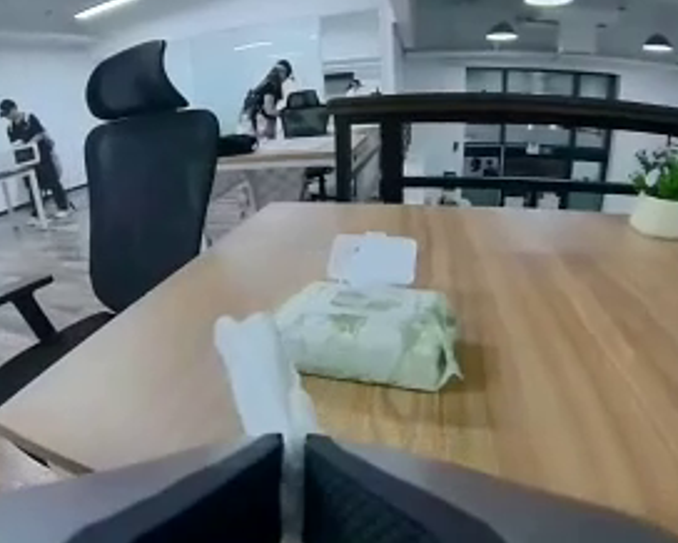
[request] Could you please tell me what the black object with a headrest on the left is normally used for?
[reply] Sitting on
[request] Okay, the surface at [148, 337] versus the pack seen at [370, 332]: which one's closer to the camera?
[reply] Of the surface at [148, 337] and the pack seen at [370, 332], the camera is closer to the pack seen at [370, 332].
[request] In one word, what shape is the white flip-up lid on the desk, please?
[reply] Rectangular
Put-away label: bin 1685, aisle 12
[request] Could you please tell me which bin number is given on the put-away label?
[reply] The bin number on the label is 1685.
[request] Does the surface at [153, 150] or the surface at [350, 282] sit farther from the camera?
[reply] Of the surface at [153, 150] and the surface at [350, 282], the more remote from the camera is the surface at [153, 150].
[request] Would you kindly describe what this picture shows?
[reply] A gripper holds a white wipe beside an open pale green pack on a wooden desk, with an office chair, a potted plant and people in the background.
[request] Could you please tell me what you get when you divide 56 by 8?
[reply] Dividing 56 by 8 gives 7.
